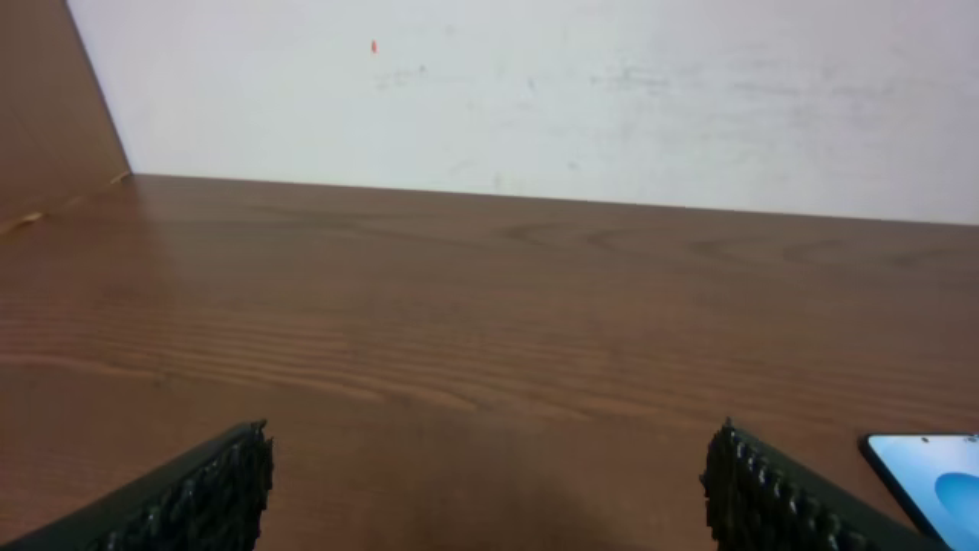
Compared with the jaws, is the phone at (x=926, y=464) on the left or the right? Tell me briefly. Should be right.
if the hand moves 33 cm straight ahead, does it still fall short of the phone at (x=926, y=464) No
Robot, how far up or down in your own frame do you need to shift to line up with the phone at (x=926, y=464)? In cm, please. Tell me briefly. I'd say 15.0 cm down.
